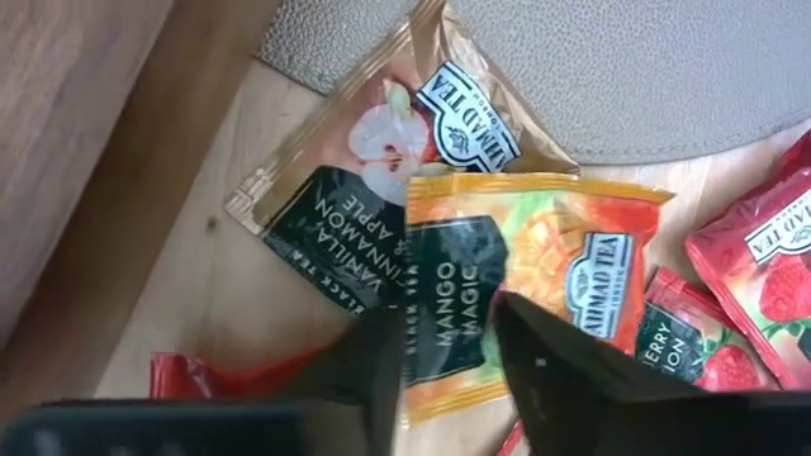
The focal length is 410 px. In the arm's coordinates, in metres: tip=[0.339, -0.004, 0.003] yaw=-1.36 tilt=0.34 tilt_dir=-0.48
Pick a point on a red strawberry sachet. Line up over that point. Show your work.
Red strawberry sachet: pixel (748, 248)
Going straight down, the gripper lands at: (446, 303)
Offset right in the picture ≈ 0.098 m
Offset up in the picture ≈ 0.012 m
Picture right, in the arm's axes = (cos(yaw), sin(yaw)) = (cos(-1.36), sin(-1.36)) = (0.209, -0.978)
Picture up, in the arm's axes = (-sin(yaw), cos(yaw)) = (0.978, 0.209)
Move = offset right × picture right + offset up × picture up = 0.098 × (0.209, -0.978) + 0.012 × (0.978, 0.209) = (0.032, -0.093) m
Goal = tip + move = (0.339, -0.004) + (0.032, -0.093) = (0.371, -0.097) m
Length of the move = √(0.032² + (-0.093)²) = 0.098 m
Lined up before moving (within 0.02 m)? 0.098 ≥ 0.02, so no
